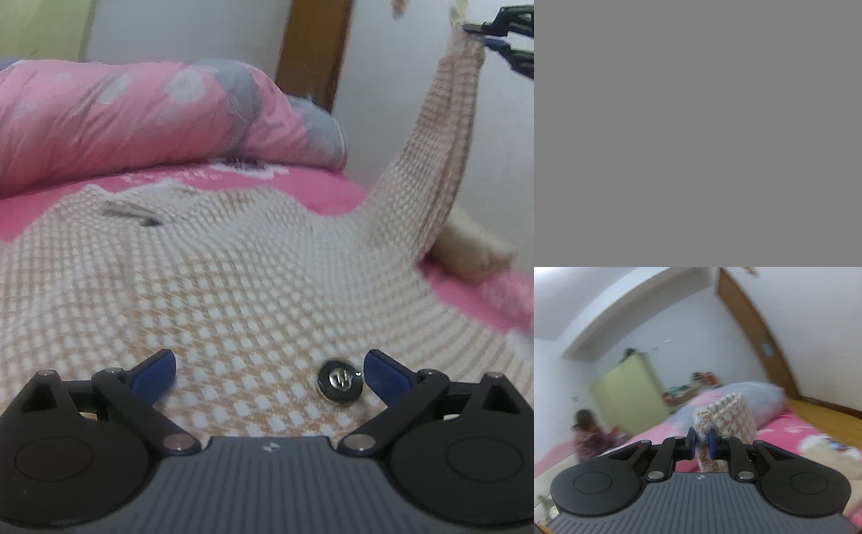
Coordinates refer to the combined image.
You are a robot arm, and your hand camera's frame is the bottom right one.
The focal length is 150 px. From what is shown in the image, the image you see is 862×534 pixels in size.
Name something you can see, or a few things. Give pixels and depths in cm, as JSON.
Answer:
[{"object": "yellow-green cupboard", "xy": [630, 392], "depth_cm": 228.5}, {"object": "person", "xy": [587, 433], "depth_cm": 93.1}]

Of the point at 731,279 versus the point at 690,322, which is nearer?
the point at 731,279

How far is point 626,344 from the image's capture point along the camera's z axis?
101.09 inches

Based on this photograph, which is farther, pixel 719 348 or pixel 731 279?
pixel 719 348

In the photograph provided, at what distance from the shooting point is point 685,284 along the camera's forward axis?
227.9 centimetres

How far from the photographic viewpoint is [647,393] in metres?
2.293

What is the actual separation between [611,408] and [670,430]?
2149mm

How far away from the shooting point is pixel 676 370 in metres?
2.630

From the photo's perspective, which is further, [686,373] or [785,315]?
[686,373]

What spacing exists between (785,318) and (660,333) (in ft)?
6.864

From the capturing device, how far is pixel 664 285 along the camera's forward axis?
2.134 meters

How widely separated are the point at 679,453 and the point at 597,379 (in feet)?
10.511

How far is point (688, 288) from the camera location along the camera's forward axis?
2294mm

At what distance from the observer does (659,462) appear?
0.223ft

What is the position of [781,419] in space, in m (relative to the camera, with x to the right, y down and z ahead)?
(0.399, 0.104, 0.677)

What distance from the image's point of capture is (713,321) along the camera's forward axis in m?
2.439

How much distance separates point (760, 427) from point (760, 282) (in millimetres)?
1349

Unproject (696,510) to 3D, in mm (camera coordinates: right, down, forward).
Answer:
(-1, 36, 40)
